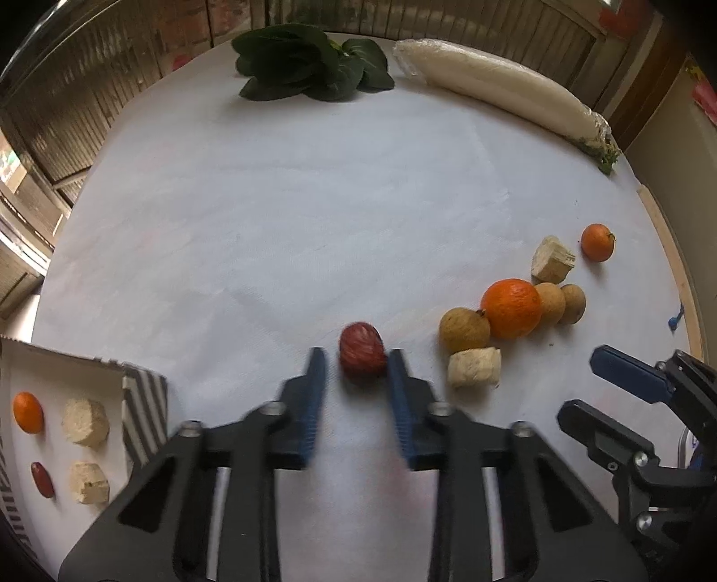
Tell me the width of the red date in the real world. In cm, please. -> 2.0
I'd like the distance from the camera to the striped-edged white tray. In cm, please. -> 8.9
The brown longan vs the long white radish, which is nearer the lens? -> brown longan
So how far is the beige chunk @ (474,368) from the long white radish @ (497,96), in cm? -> 30.6
